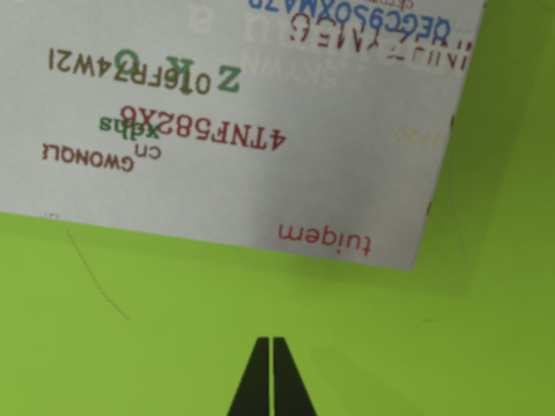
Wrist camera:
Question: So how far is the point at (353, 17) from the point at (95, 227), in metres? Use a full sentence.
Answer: A straight line from the point at (353, 17) to the point at (95, 227) would be 0.090m long.

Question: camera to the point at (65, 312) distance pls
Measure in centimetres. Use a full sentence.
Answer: From the lens, the point at (65, 312) is about 15.8cm away.

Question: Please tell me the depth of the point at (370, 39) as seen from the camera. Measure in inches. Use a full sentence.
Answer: Looking through the camera, the point at (370, 39) is about 4.1in away.

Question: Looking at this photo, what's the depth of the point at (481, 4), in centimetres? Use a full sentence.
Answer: The point at (481, 4) is at a depth of 10.4cm.

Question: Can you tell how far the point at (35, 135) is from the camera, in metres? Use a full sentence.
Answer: The range from the camera to the point at (35, 135) is 0.108m.

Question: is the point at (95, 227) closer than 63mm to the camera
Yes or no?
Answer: no

